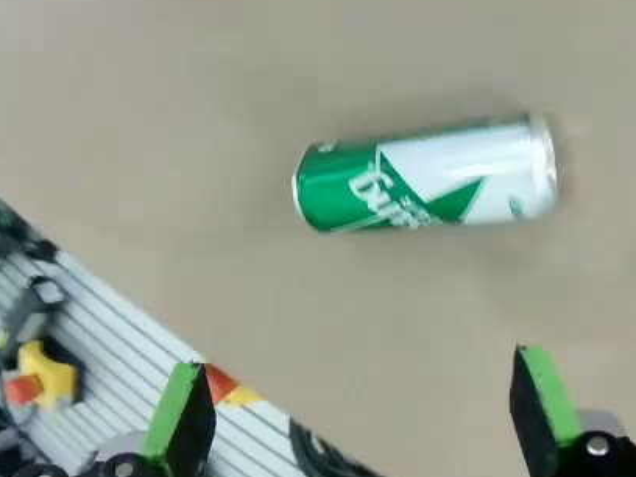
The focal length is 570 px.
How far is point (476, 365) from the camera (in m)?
0.29
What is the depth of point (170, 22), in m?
0.36
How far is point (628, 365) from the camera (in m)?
0.24
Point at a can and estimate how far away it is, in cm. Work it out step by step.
Pixel: (485, 172)
Edge pixels: (418, 136), (430, 223)
Size in pixels = √((430 − 418)² + (223 − 136)²) = 88 px
Actual size ≈ 3.9 cm
Depth = focal length × actual size / size in pixels = 570 × 3.9 / 88 = 25.3 cm
